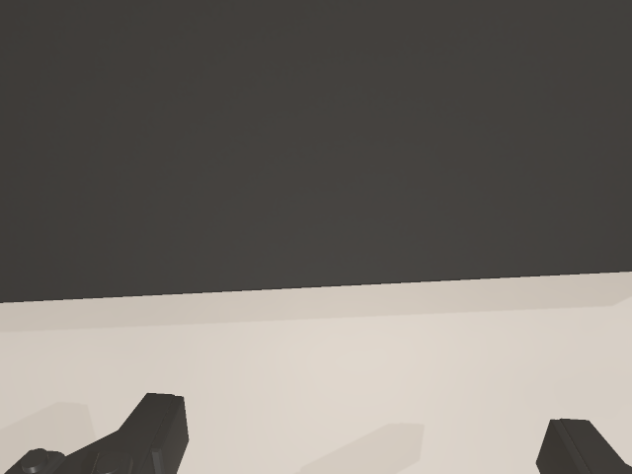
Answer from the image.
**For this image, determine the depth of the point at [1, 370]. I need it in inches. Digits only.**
5.5

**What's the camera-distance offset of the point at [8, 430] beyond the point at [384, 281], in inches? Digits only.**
2.5

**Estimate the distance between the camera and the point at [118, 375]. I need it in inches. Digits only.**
5.4

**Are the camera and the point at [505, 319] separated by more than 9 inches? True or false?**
false

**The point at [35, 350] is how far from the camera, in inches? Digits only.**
5.3

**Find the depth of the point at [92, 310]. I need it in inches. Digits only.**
5.0

